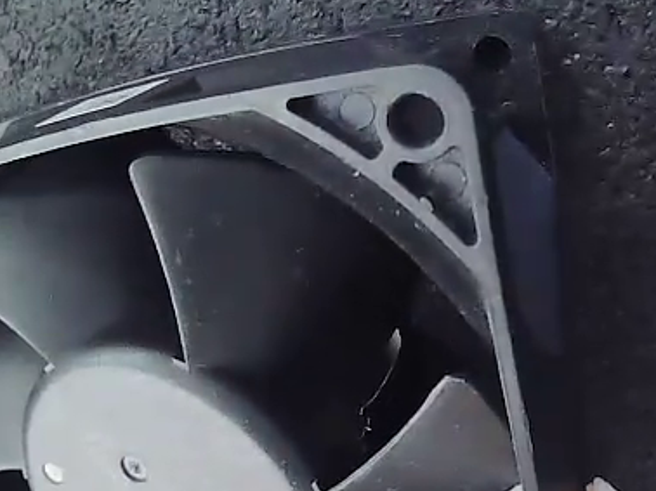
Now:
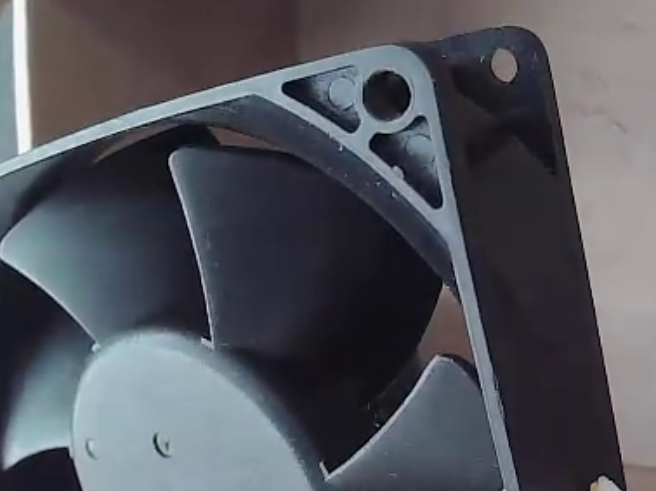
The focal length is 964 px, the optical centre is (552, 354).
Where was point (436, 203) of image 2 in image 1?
moved
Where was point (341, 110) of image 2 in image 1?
moved
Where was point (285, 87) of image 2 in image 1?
moved
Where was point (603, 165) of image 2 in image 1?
out of view
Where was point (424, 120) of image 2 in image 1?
moved
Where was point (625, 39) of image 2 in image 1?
out of view
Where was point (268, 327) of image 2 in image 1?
moved
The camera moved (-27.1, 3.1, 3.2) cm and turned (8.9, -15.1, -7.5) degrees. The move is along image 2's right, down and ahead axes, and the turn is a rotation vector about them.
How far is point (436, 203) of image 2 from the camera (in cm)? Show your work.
In image 1: it moved, so can't triangulate
Estimated depth ≈ 11.5 cm
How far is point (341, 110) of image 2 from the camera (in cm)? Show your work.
In image 1: it moved, so can't triangulate
Estimated depth ≈ 11.4 cm
